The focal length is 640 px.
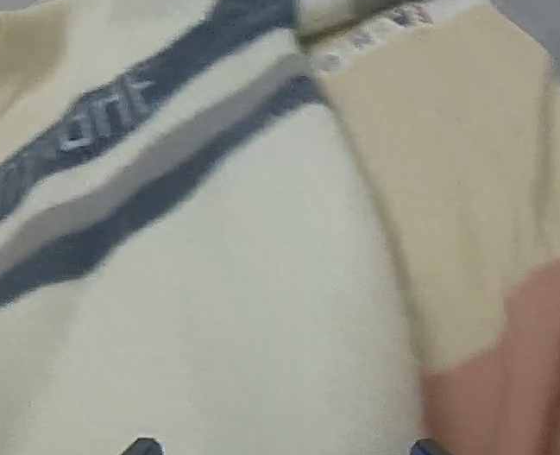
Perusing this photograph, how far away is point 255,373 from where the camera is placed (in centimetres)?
19.6

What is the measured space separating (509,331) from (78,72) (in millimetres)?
346

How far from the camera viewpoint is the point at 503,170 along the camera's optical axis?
22.8 centimetres

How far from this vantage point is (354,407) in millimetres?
175

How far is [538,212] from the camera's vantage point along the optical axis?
0.685 ft

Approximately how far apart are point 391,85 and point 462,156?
63 millimetres

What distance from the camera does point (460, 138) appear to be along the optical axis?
248 mm

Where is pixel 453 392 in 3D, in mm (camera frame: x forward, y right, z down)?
(180, 51, 48)

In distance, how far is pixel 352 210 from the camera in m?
0.226

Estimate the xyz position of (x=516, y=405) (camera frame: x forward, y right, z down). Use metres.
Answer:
(0.167, 0.067, 0.049)

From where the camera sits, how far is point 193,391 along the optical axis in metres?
0.201

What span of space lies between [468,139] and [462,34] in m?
0.074

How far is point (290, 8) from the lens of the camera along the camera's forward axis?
34.4 centimetres

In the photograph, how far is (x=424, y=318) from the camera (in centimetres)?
20.1

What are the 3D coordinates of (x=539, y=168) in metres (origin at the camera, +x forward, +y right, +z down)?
(0.220, 0.094, -0.023)
